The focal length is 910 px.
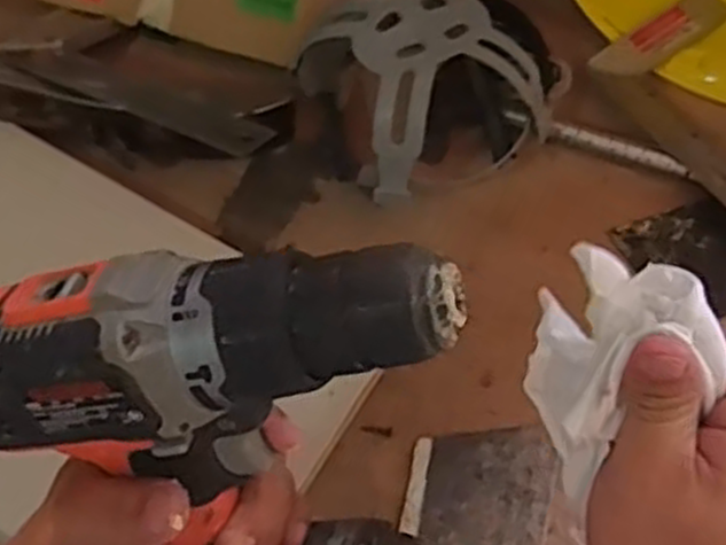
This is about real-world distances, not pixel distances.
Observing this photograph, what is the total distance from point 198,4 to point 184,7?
1.3 cm

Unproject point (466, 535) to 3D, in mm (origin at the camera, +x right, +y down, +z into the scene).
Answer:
(70, 177, 612)

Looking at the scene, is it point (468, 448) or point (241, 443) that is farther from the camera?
point (468, 448)

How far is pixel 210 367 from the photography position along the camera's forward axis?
291 millimetres

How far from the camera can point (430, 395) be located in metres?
0.655

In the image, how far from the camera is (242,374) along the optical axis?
29.3 centimetres

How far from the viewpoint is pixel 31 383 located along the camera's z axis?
1.012ft

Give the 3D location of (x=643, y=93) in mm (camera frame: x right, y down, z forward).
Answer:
(236, -150, 745)

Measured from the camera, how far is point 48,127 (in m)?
0.750

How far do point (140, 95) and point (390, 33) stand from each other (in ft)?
0.943

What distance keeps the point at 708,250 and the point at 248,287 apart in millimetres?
504

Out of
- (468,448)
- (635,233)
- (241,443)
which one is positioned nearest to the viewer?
(241,443)

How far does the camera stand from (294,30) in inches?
29.69

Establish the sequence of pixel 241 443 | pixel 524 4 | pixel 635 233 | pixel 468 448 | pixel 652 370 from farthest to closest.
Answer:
pixel 524 4
pixel 635 233
pixel 468 448
pixel 241 443
pixel 652 370

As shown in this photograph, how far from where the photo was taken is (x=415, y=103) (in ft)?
2.086

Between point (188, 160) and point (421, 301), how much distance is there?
49.3cm

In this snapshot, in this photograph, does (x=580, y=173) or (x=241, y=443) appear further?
(x=580, y=173)

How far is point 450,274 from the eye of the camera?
0.919 feet

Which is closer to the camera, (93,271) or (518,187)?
(93,271)

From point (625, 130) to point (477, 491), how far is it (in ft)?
1.057

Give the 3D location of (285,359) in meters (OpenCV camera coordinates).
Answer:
(-0.024, 0.028, 0.293)

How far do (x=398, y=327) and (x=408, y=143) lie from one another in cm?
38.2

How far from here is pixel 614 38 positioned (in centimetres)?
75.2
